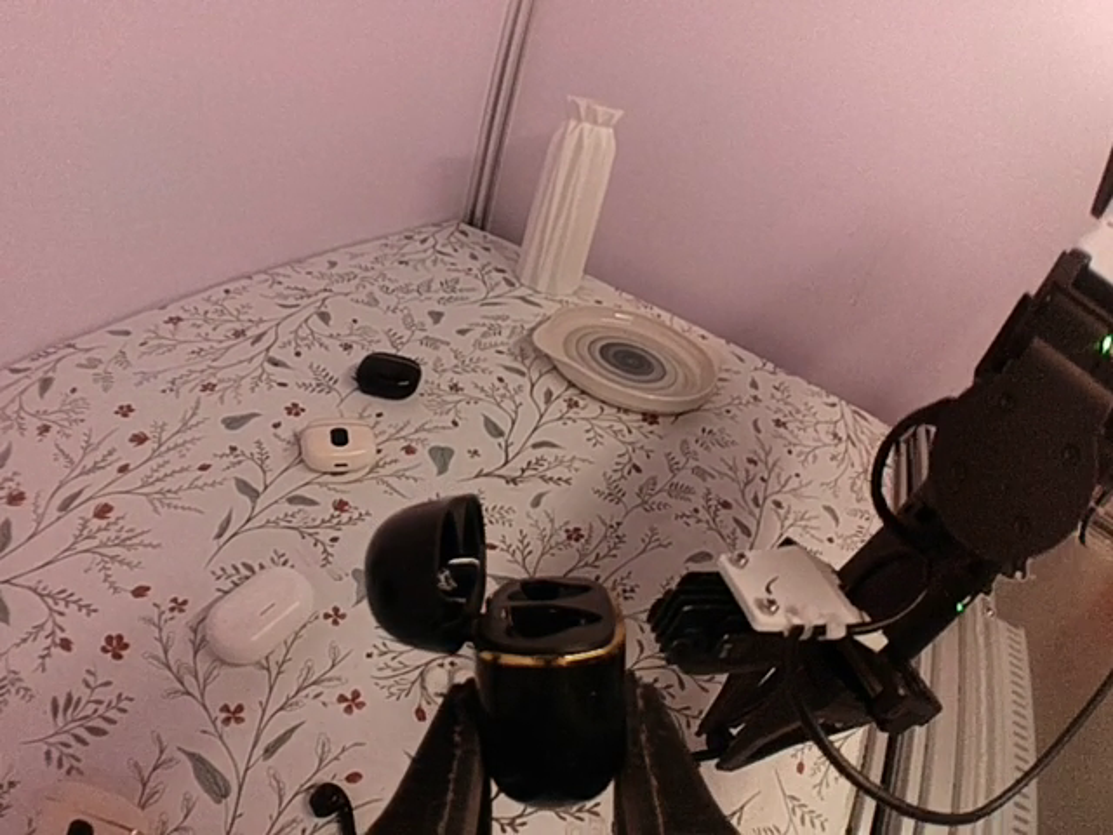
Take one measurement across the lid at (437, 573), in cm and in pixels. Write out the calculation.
Physical span ≈ 1.8 cm
Edges: (366, 573), (484, 573)
Apparent span = 484 − 366 = 118 px
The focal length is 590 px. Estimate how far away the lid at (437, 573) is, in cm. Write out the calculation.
Distance from the camera = focal length × physical span / apparent span = 590 × 1.8 / 118 = 9.0 cm
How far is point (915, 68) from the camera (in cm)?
52.6
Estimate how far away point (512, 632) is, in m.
0.078
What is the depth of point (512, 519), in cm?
40.3
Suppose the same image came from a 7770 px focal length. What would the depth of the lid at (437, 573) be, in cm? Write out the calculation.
Distance from the camera = focal length × physical span / apparent span = 7770 × 1.8 / 118 = 118.5 cm
